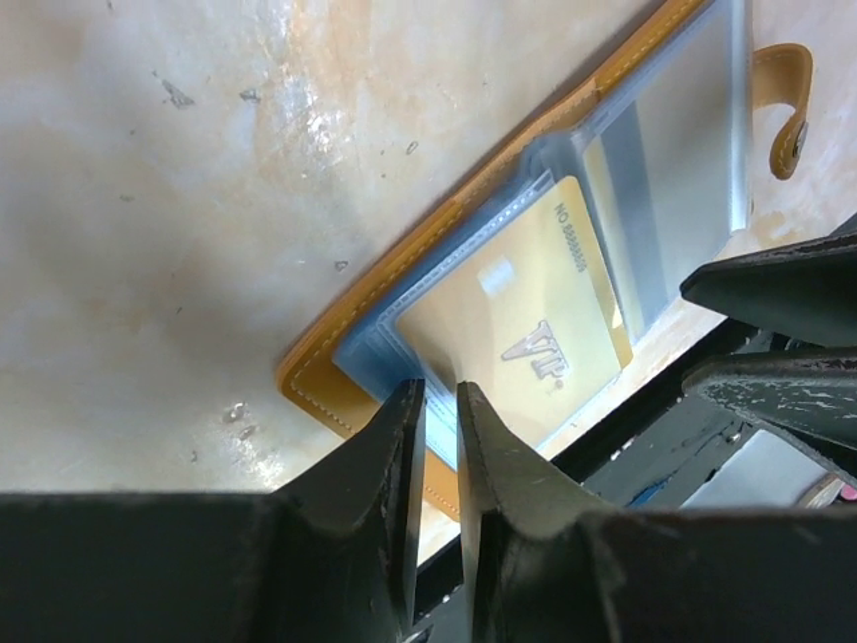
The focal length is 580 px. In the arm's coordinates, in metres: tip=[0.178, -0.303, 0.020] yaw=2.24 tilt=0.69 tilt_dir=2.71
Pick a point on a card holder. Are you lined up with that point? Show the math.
Card holder: at (553, 160)
Spot straight below the gripper: (434, 396)
Error right in the picture: about 0.034 m
Error up in the picture: about 0.056 m
Picture right, in the arm's axes = (cos(yaw), sin(yaw)) = (cos(2.24), sin(2.24)) = (-0.620, 0.784)
Picture up, in the arm's axes = (-sin(yaw), cos(yaw)) = (-0.784, -0.620)
Move = error right * picture right + error up * picture up = 0.034 * (-0.620, 0.784) + 0.056 * (-0.784, -0.620) = (-0.065, -0.008) m
Goal = tip + move = (0.178, -0.303) + (-0.065, -0.008) = (0.113, -0.311) m
Distance to move = sqrt((-0.065)^2 + (-0.008)^2) = 0.065 m
Lined up (within 0.02 m)? 0.065 >= 0.02, so no
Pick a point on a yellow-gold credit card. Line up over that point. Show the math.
Yellow-gold credit card: at (514, 328)
Spot straight below the gripper: (434, 396)
Error right in the picture: about 0.024 m
Error up in the picture: about 0.013 m
Picture right, in the arm's axes = (cos(yaw), sin(yaw)) = (cos(2.24), sin(2.24)) = (-0.620, 0.784)
Picture up, in the arm's axes = (-sin(yaw), cos(yaw)) = (-0.784, -0.620)
Move = error right * picture right + error up * picture up = 0.024 * (-0.620, 0.784) + 0.013 * (-0.784, -0.620) = (-0.025, 0.011) m
Goal = tip + move = (0.178, -0.303) + (-0.025, 0.011) = (0.153, -0.292) m
Distance to move = sqrt((-0.025)^2 + 0.011^2) = 0.027 m
Lined up before moving (within 0.02 m)? 0.027 >= 0.02, so no
